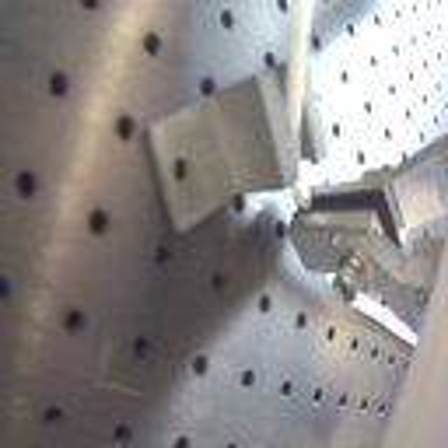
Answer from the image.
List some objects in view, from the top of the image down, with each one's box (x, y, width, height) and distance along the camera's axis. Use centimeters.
white cable: [287, 0, 28, 206], 11.9 cm
metal angle bracket: [147, 70, 151, 161], 12.9 cm

